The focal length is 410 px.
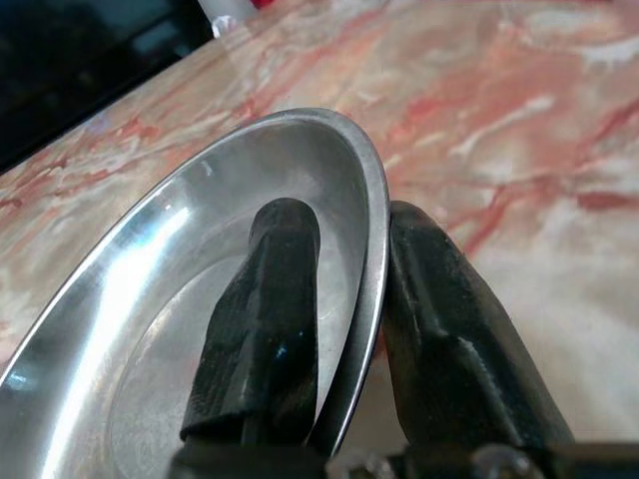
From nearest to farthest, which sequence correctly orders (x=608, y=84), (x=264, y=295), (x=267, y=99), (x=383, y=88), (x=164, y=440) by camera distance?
(x=264, y=295) < (x=164, y=440) < (x=608, y=84) < (x=383, y=88) < (x=267, y=99)

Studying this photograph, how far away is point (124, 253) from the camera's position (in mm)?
208

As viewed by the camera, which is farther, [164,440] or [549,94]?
[549,94]

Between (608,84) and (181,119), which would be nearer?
(608,84)

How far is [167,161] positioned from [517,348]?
40.0 centimetres

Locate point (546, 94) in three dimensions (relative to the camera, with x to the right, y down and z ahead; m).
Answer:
(0.135, -0.084, 0.236)

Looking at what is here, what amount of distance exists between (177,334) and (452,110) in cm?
21.6

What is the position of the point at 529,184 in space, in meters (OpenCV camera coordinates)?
(0.102, -0.025, 0.195)

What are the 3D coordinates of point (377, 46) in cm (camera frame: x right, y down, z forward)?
(5.5, -18.0, 37.8)

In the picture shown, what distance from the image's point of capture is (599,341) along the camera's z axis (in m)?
0.13

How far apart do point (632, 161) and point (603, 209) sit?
0.03 meters

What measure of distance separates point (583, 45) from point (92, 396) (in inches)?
13.46

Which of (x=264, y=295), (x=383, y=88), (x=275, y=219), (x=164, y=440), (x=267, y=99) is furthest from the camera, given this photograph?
(x=267, y=99)

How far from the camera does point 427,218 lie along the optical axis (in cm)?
8.5

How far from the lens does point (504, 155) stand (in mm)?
216

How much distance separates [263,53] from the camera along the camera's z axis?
519 mm

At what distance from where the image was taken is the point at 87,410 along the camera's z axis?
0.18 meters

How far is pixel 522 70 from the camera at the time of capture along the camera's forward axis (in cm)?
26.2

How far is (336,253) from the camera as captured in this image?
134 millimetres

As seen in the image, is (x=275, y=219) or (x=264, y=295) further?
(x=275, y=219)

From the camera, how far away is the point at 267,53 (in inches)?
20.07

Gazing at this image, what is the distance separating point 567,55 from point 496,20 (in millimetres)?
90

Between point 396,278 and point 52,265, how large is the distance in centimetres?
38.7
